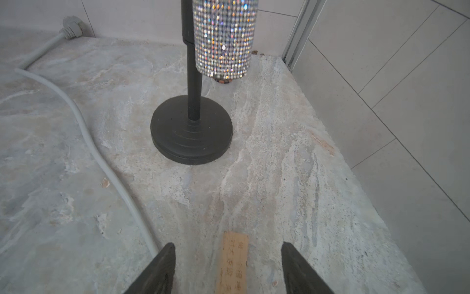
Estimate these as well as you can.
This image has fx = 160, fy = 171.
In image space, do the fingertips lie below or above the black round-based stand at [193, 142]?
In the frame, the fingertips are below the black round-based stand at [193, 142].
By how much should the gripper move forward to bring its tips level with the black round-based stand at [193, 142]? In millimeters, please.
Around 131 mm to go.
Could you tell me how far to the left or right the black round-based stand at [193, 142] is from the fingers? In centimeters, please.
Should be 4.7 cm left.
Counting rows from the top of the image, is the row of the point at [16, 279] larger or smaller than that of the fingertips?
The row number is larger for the point at [16, 279].
